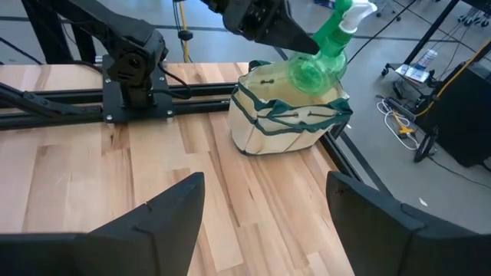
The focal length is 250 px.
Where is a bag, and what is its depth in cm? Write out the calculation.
Position in the image: (280, 119)
Edges: (230, 107), (351, 110)
Size in the image = sqrt((351 - 230)**2 + (110 - 107)**2) = 121 px
True size ~ 20.3 cm
Distance = focal length * true size / size in the image = 250 * 20.3 / 121 = 41.9 cm
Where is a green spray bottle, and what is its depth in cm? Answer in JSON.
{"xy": [316, 71], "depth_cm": 36.4}
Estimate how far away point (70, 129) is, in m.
0.437
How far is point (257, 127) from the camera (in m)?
0.401
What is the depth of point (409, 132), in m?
2.073
